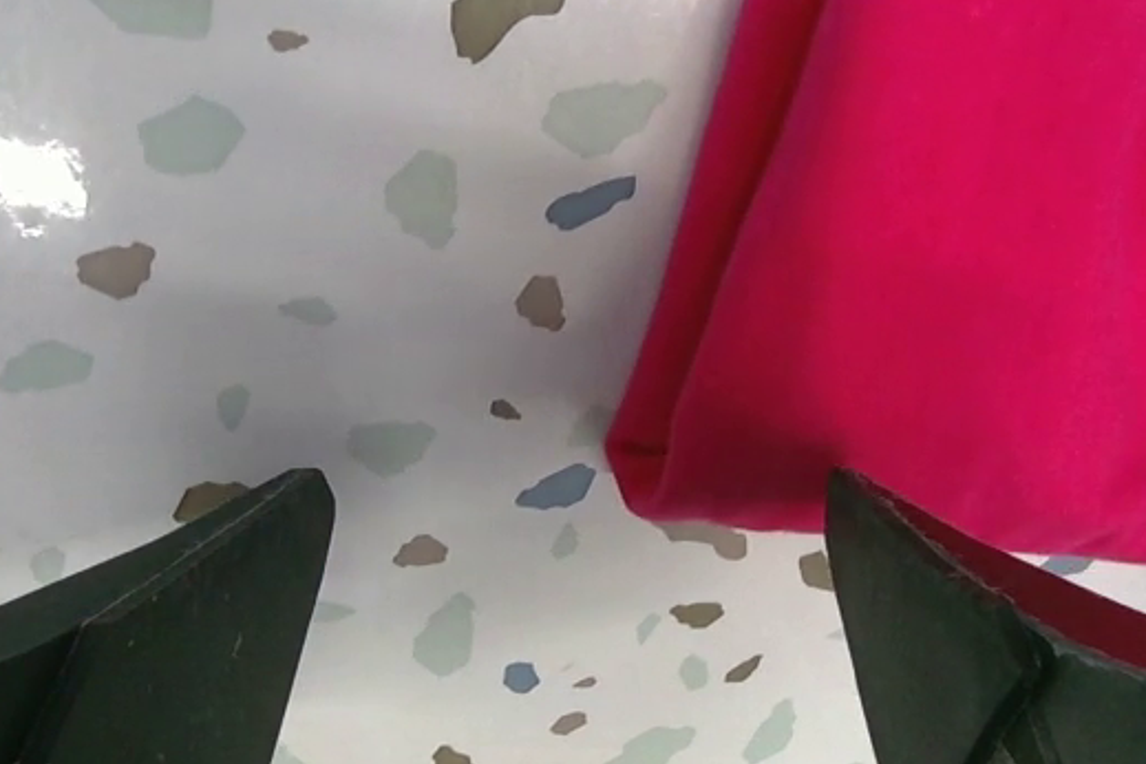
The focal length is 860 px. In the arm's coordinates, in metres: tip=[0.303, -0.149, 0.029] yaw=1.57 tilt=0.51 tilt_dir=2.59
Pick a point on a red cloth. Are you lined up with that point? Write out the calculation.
Red cloth: at (992, 263)
Going straight down, the gripper lands at: (549, 436)
Error right in the image ≈ 0.079 m
Error up in the image ≈ 0.034 m
Image right, in the arm's axes = (cos(yaw), sin(yaw)) = (cos(1.57), sin(1.57)) = (0.001, 1.000)
Image up, in the arm's axes = (-sin(yaw), cos(yaw)) = (-1.000, 0.001)
Move = error right × image right + error up × image up = 0.079 × (0.001, 1.000) + 0.034 × (-1.000, 0.001) = (-0.034, 0.079) m
Goal = tip + move = (0.303, -0.149) + (-0.034, 0.079) = (0.269, -0.070) m
Length of the move = √((-0.034)² + 0.079²) = 0.086 m
Lined up (within 0.02 m)? 0.086 ≥ 0.02, so no
